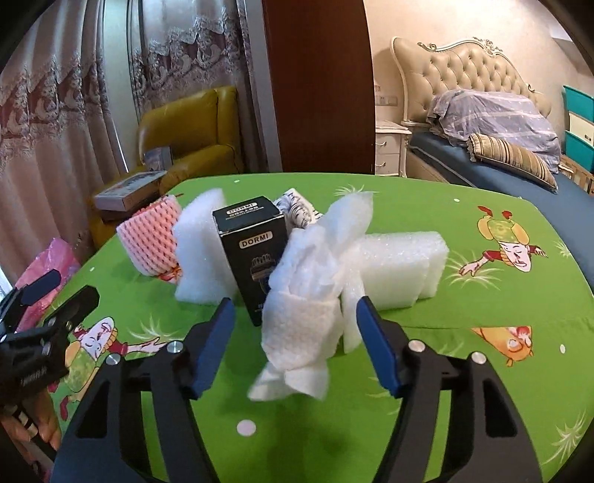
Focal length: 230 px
<question>Which is closer: pixel (x=173, y=167), pixel (x=282, y=113)?</question>
<answer>pixel (x=282, y=113)</answer>
<question>How far are pixel (x=173, y=167) and pixel (x=331, y=116) from each other? Use cm.</question>
<answer>74.9</answer>
<question>Please tell me the depth of pixel (x=316, y=208) as seen from the camera. Use cm.</question>
<answer>31.3</answer>
<question>In the actual world, pixel (x=123, y=310) is how far from pixel (x=282, y=113)? Use cm.</question>
<answer>58.1</answer>
<question>Estimate the real-world distance between pixel (x=406, y=212) and pixel (x=316, y=208). Use cm.</question>
<answer>12.4</answer>
